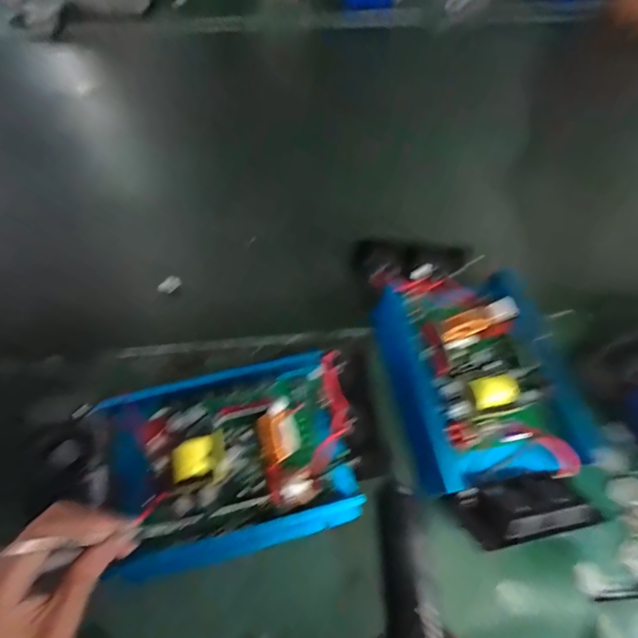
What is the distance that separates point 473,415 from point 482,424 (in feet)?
0.045

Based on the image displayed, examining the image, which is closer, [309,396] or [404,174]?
[309,396]

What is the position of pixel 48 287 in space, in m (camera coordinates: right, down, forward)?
(-0.311, -0.036, 0.411)

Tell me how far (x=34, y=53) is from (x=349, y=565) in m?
0.998

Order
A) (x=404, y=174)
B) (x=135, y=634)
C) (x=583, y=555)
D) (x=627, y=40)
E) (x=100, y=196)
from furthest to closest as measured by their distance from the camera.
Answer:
(x=100, y=196) → (x=627, y=40) → (x=404, y=174) → (x=583, y=555) → (x=135, y=634)

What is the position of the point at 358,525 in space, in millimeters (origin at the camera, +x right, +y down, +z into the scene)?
(37, 191, 330)

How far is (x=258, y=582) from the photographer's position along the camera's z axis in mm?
305

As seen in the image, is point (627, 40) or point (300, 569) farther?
point (627, 40)

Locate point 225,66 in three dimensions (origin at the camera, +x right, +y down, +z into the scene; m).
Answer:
(-0.282, -0.761, 1.078)

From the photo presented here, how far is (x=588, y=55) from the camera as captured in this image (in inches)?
34.82

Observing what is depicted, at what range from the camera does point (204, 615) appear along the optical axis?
299 mm

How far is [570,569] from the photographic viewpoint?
326 mm

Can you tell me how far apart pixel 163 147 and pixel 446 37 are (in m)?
0.959

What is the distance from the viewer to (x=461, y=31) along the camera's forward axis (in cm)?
42.5

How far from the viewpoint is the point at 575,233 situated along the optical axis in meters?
1.083

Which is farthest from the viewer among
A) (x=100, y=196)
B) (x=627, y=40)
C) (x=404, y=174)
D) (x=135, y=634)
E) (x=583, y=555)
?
(x=100, y=196)

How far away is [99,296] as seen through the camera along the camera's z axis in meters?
0.497

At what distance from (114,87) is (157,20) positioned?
0.599 feet

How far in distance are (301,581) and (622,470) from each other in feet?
1.092

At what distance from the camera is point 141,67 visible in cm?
86.5

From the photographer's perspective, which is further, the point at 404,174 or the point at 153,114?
the point at 153,114

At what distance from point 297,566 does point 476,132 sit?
553 millimetres

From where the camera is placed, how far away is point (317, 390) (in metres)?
0.375
